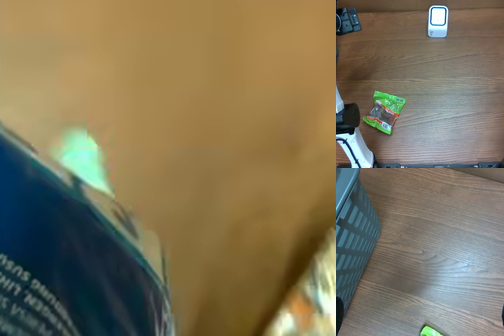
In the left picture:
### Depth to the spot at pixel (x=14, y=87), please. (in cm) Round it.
30

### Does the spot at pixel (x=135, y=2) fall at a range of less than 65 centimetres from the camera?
yes

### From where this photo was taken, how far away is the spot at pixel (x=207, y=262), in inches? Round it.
12

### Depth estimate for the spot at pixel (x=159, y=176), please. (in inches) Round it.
12

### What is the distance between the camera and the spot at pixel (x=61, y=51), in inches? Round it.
12

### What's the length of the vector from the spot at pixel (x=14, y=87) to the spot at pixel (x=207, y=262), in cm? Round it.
14

